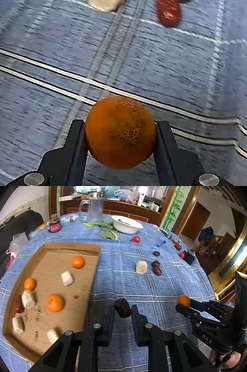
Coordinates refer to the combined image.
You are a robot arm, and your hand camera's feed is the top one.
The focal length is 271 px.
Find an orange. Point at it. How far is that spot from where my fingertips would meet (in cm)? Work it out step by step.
Where the fingertips would meet: pixel (119, 131), depth: about 12.9 cm
Orange: pixel (120, 132), depth: about 10.5 cm
Ahead = object depth - fingertip depth = 10.5 - 12.9 = -2.4 cm
Right of the fingertips: about 0.0 cm
Down from the fingertips: about -0.7 cm
Straight-line distance = sqrt(ahead^2 + right^2 + down^2) = sqrt((-2.4)^2 + 0.0^2 + (-0.7)^2) = 2.5 cm
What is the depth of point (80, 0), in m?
0.245
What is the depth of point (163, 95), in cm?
18.7
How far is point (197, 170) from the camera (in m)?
0.084
